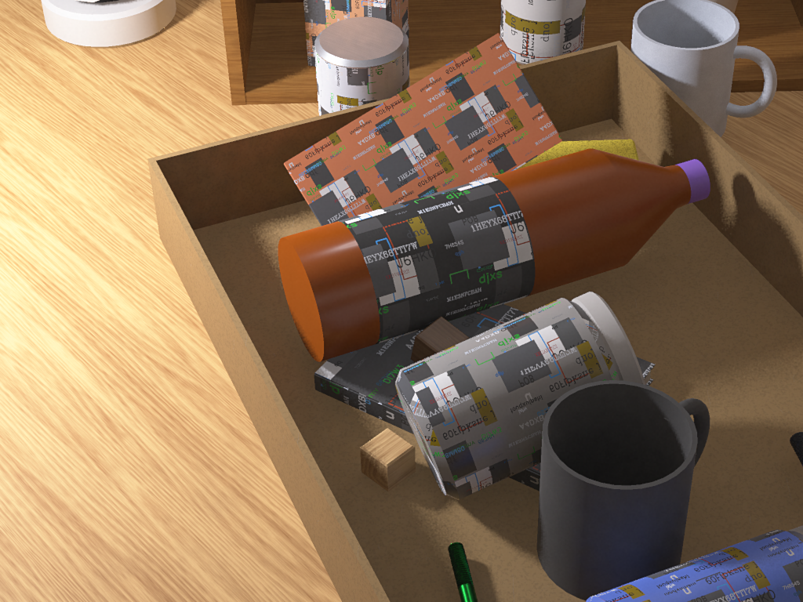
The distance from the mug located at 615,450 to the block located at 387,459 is 5.6 inches.
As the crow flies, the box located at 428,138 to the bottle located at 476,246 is 4.9 inches.
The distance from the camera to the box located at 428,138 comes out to 44.5 inches.
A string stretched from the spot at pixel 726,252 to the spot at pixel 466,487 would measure 13.4 inches.
